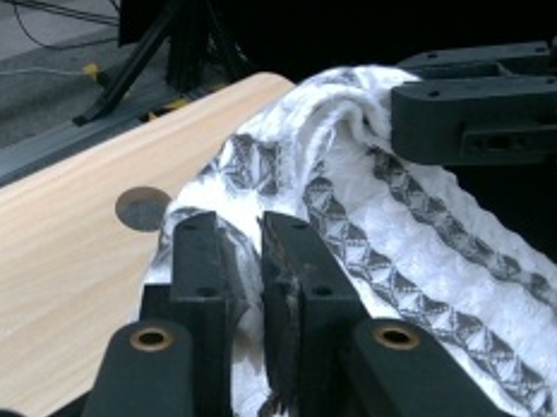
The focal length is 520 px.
the towel seen at 433,255 distance from lens	7.2 in
